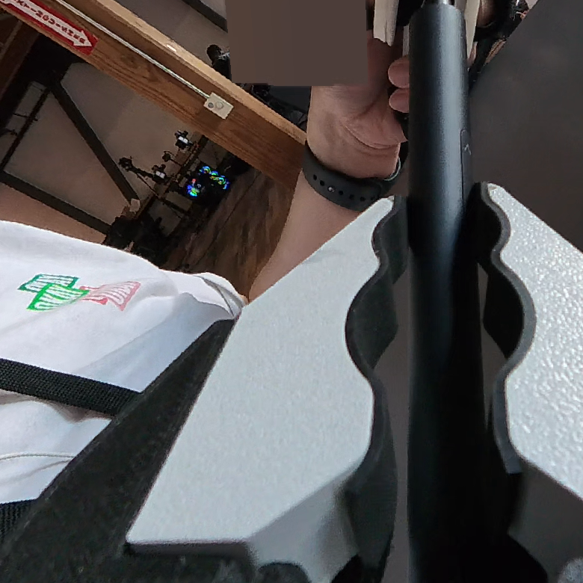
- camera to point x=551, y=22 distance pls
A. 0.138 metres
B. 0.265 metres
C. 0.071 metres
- B. 0.265 metres
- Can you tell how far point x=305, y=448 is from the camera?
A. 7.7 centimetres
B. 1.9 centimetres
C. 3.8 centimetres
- A. 7.7 centimetres
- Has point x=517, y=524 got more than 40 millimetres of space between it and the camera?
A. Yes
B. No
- A. Yes
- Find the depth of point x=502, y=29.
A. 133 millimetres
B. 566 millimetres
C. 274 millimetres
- C. 274 millimetres
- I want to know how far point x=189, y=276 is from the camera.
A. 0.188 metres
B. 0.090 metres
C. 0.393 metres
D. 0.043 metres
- C. 0.393 metres
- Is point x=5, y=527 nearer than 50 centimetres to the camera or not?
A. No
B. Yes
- B. Yes
